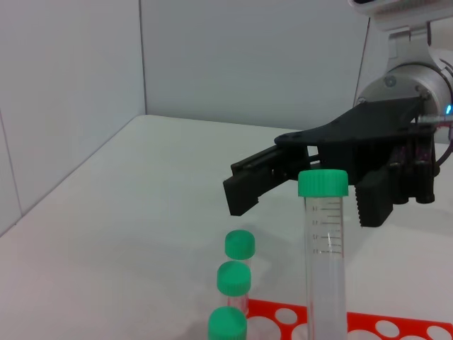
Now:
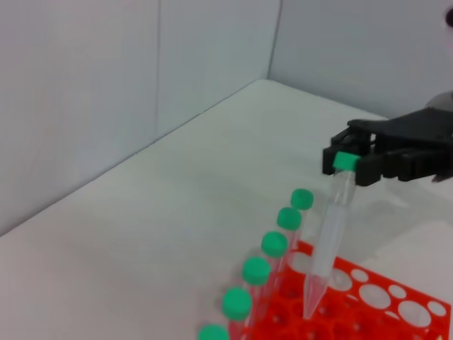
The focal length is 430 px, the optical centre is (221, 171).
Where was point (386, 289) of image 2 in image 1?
[374, 330]
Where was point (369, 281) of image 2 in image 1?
[351, 328]
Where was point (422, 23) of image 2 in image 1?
[293, 23]
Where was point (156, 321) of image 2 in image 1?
out of view
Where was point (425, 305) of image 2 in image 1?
[425, 335]
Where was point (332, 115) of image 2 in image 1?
[227, 138]
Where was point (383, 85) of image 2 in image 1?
[269, 95]
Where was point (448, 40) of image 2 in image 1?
[322, 35]
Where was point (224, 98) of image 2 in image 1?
[100, 145]
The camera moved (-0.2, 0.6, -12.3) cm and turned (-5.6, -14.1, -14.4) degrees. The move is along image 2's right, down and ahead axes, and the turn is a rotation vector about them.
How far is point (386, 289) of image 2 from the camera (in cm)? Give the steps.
Match in image 1: (374, 330)
Lens distortion: small
With the camera's turn undone = (374, 330) rotated by (5.6, 14.1, 14.4) degrees = (452, 348)
Shift in x = 452 - 386 = 66 px
Pixels from centre = 452 - 221 = 231 px
Depth = (focal length × move right - pixels from centre × move ahead) / shift = (430 × (-0.2) - 231 × (-12.3)) / 66 = (-86 - (-2841.3)) / 66 = 2755.3 / 66 = 41.7 cm
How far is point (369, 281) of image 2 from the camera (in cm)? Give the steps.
Match in image 1: (351, 328)
Lens distortion: small
With the camera's turn undone = (351, 328) rotated by (5.6, 14.1, 14.4) degrees = (427, 338)
Shift in x = 427 - 369 = 58 px
Pixels from centre = 427 - 221 = 206 px
Depth = (focal length × move right - pixels from centre × move ahead) / shift = (430 × (-0.2) - 206 × (-12.3)) / 58 = (-86 - (-2533.8)) / 58 = 2447.8 / 58 = 42.2 cm
